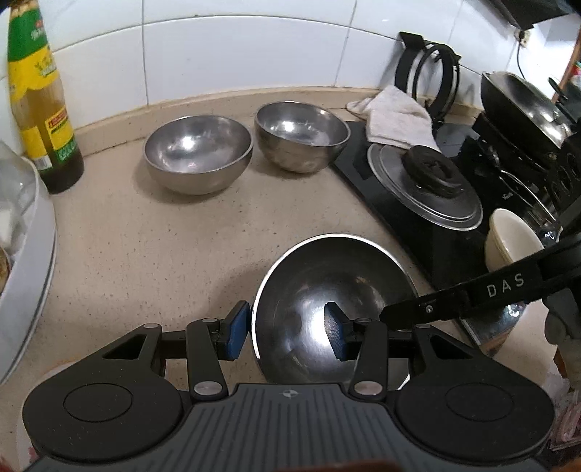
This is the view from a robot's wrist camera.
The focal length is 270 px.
Camera distance of point [202, 233]? Give it in inches. Just the number.
9.8
So is point [348, 160] further from the camera than 25 in, would you say? (yes/no)
No
Say which is more distant from the camera: point [490, 356] or point [438, 110].
point [438, 110]
Would you say point [118, 294] lies more than 5 in from where the camera is? (yes/no)
Yes
Distance of point [155, 204] from the lens? Give it in inches. Just the number.
10.3
What's the distance to point [296, 71] from the camera position? Give it in inches. Just the number.
15.2
